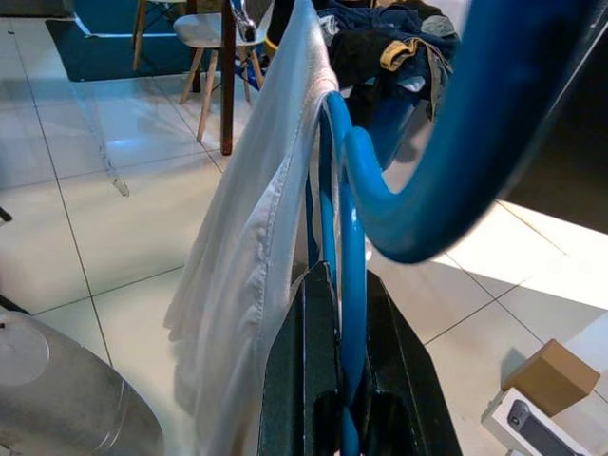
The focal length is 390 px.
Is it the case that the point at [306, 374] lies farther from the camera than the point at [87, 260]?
no
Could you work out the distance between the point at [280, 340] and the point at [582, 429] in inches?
47.0
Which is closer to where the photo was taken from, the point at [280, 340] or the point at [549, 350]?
point at [280, 340]
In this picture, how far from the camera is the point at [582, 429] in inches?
36.5
